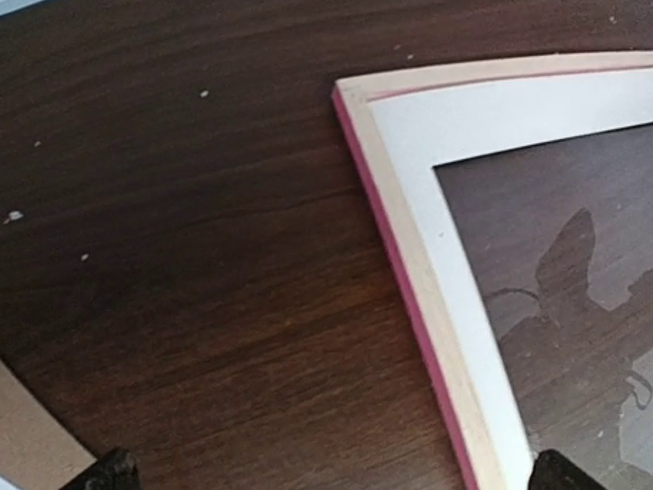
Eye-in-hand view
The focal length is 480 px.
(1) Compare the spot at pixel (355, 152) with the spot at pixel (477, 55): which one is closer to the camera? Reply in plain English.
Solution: Comparing the spot at pixel (355, 152) and the spot at pixel (477, 55), the smaller distance from the camera belongs to the spot at pixel (355, 152).
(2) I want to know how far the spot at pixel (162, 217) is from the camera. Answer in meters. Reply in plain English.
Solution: The image puts the spot at pixel (162, 217) at a depth of 0.258m.
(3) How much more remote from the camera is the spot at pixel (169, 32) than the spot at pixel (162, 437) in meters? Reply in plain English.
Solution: The camera's distance to the spot at pixel (169, 32) is greater than its distance to the spot at pixel (162, 437) by 0.073m.
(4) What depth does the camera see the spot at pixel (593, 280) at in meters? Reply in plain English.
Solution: Measured from the camera, the spot at pixel (593, 280) is 0.285m away.
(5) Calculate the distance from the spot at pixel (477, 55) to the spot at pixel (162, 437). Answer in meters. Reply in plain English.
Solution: The spot at pixel (162, 437) lies at a distance from the spot at pixel (477, 55) of about 0.327m.
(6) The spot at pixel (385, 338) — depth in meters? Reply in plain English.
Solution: The camera is separated from the spot at pixel (385, 338) by 0.256m.
